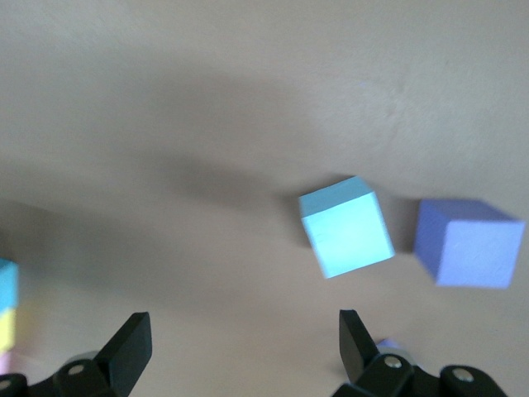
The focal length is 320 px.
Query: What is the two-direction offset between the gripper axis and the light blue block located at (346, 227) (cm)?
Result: 7.8 right, 2.4 up
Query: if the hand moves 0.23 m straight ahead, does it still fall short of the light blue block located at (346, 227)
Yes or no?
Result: no
